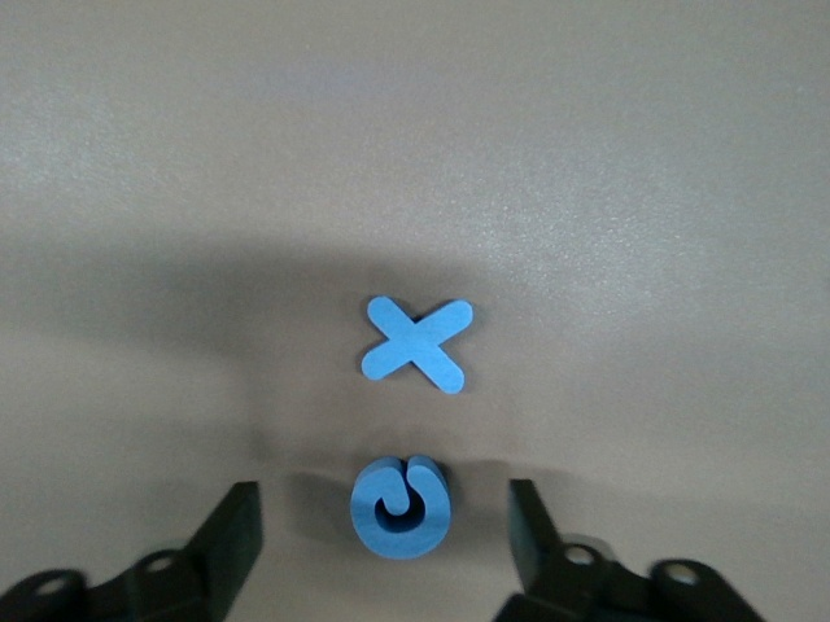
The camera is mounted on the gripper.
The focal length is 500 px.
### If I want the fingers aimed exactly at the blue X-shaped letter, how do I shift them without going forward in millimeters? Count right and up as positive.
9, 52

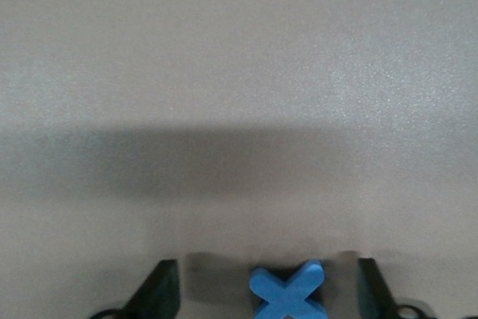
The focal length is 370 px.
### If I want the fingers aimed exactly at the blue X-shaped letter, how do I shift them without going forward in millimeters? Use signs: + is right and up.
9, -5

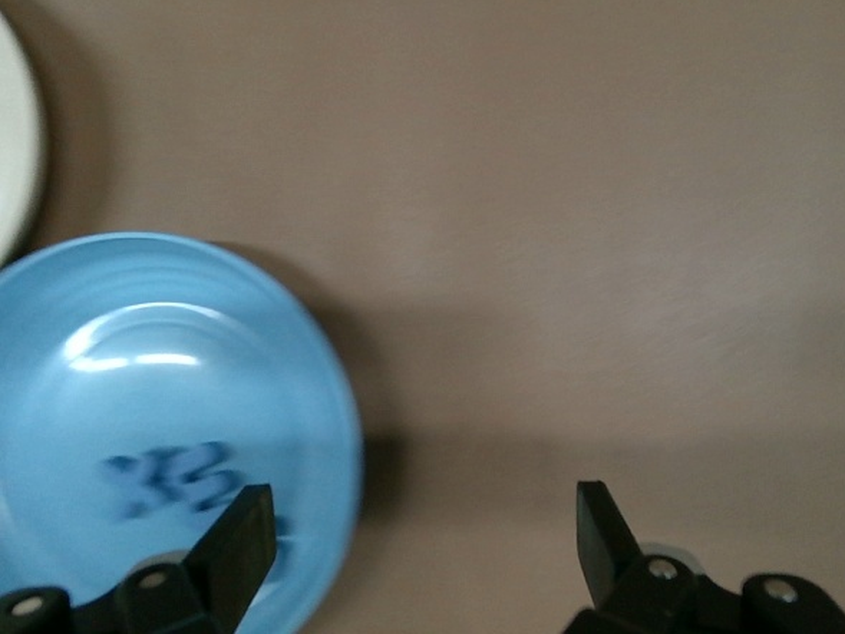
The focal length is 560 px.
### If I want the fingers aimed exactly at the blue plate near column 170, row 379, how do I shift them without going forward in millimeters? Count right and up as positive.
-123, 9

